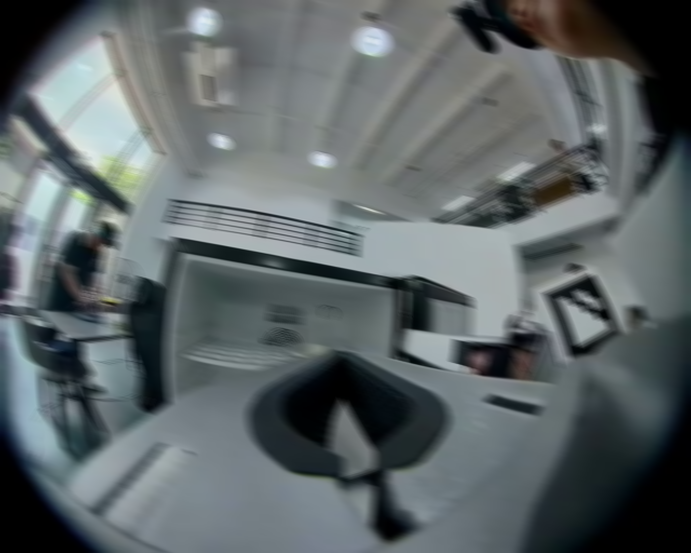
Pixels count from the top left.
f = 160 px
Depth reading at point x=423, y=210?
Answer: 617 cm.
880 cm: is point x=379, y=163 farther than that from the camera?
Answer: No.
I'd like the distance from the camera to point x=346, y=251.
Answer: 494 cm.
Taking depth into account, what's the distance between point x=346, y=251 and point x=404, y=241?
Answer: 227 cm.
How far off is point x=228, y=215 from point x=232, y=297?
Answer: 455 cm.
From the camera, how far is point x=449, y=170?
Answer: 429 cm.
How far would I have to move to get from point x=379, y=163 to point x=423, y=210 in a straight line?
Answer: 275 cm.
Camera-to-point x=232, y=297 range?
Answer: 35 cm.
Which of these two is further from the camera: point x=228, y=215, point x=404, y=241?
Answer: Point x=228, y=215.
